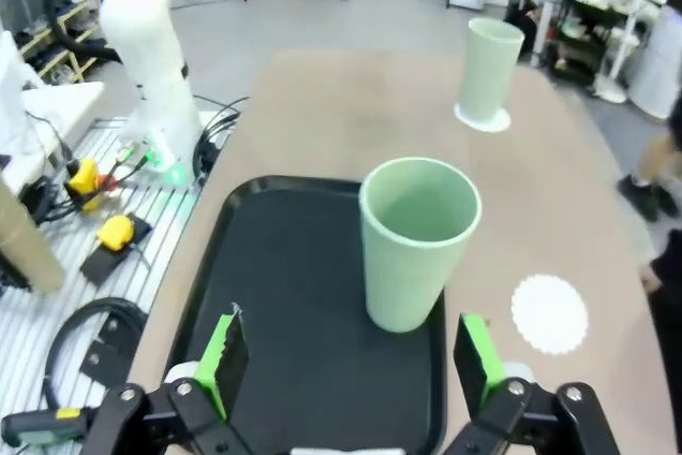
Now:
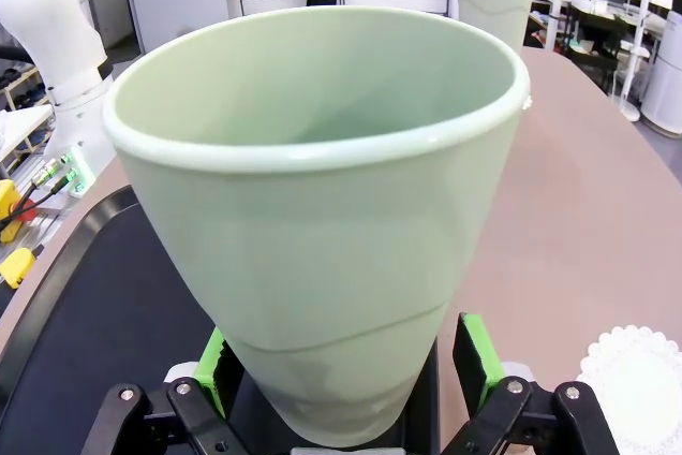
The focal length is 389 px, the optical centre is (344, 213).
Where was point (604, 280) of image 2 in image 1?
[535, 249]
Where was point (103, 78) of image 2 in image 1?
[184, 78]
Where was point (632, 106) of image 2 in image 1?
[618, 88]
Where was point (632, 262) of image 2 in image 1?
[554, 241]
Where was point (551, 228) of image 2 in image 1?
[508, 217]
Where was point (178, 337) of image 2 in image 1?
[313, 272]
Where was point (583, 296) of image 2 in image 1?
[521, 257]
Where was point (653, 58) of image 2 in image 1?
[643, 46]
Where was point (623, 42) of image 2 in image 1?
[614, 30]
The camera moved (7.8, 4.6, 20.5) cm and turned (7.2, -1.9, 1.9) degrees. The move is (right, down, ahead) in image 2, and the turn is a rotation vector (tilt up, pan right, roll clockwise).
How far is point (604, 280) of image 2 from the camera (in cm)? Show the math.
Match in image 1: (535, 249)
Lens distortion: too large to triangulate
Depth ~ 21.8 cm
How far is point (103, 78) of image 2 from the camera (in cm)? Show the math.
Match in image 1: (184, 78)
Lens distortion: too large to triangulate
Depth ~ 48.1 cm
